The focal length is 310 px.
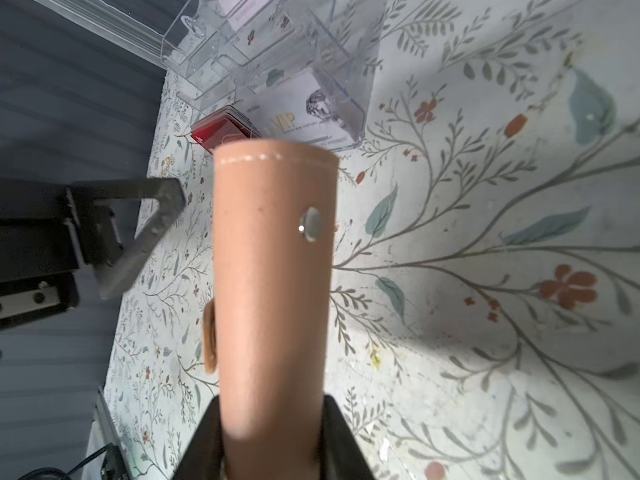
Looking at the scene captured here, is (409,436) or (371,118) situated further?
(371,118)

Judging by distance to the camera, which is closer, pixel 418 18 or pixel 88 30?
pixel 418 18

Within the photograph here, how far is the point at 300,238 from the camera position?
0.199 ft

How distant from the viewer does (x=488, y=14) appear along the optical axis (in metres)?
0.173

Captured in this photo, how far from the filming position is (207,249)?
36.1 cm

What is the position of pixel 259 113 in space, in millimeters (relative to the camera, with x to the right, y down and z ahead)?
(-50, -94, 242)

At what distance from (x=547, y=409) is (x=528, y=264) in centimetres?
5.1

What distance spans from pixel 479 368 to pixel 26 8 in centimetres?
86.9

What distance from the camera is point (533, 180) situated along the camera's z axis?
14.7cm

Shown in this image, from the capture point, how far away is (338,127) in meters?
0.212

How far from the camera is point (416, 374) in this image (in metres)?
0.166

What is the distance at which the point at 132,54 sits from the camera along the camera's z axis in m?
0.652

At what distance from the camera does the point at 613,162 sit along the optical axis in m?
0.131

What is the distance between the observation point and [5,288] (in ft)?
0.431

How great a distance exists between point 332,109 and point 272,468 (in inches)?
7.30

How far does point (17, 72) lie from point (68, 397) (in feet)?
2.040

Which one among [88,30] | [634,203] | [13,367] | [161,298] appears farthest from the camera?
[88,30]

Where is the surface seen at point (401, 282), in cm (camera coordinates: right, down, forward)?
(4.3, 2.2, 18.1)

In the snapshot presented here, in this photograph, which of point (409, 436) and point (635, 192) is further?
point (409, 436)

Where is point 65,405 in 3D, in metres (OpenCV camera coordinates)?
(-0.538, 0.329, 0.591)

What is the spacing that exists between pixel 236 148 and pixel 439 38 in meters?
0.180

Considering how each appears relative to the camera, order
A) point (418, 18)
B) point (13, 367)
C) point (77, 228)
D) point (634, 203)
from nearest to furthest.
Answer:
point (634, 203) < point (77, 228) < point (418, 18) < point (13, 367)

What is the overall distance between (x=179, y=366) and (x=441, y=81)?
37.4 cm
